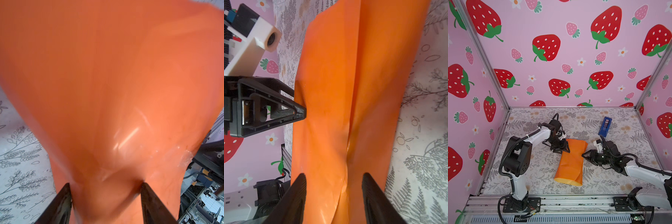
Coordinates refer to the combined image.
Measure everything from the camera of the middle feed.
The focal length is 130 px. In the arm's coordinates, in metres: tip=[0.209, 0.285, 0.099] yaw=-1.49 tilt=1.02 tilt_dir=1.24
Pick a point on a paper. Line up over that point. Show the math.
Paper: at (350, 78)
Going straight down, the gripper lands at: (400, 152)
Offset right in the image ≈ -0.006 m
Offset up in the image ≈ 0.074 m
Image right, in the arm's axes = (cos(yaw), sin(yaw)) = (cos(-1.49), sin(-1.49)) = (0.081, -0.997)
Image up, in the arm's axes = (-sin(yaw), cos(yaw)) = (0.997, 0.081)
Move = offset right × image right + offset up × image up = -0.006 × (0.081, -0.997) + 0.074 × (0.997, 0.081) = (0.073, 0.012) m
Goal = tip + move = (0.209, 0.285) + (0.073, 0.012) = (0.282, 0.297) m
Length of the move = √(0.073² + 0.012²) = 0.074 m
Lined up to begin with (within 0.02 m)? 0.074 ≥ 0.02, so no
